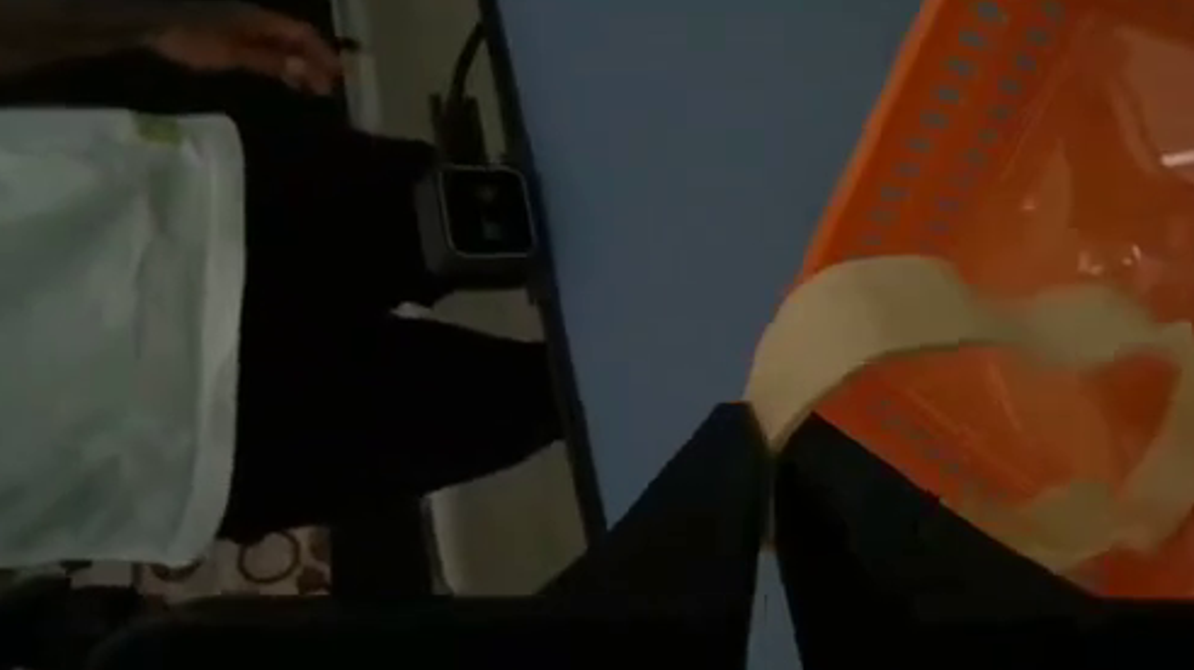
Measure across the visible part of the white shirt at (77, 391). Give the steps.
Actual size ~ 33.4 cm
Edges: (77, 112), (77, 559)
Size in the image = 559 - 112 = 447 px
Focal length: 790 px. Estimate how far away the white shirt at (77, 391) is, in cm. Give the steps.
Distance = focal length * actual size / size in the image = 790 * 33.4 / 447 = 59.0 cm
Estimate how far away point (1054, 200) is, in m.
0.217
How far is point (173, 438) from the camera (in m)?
0.593
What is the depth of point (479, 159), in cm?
37.3
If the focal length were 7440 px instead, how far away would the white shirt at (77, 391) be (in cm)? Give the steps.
Distance = focal length * actual size / size in the image = 7440 * 33.4 / 447 = 555.9 cm
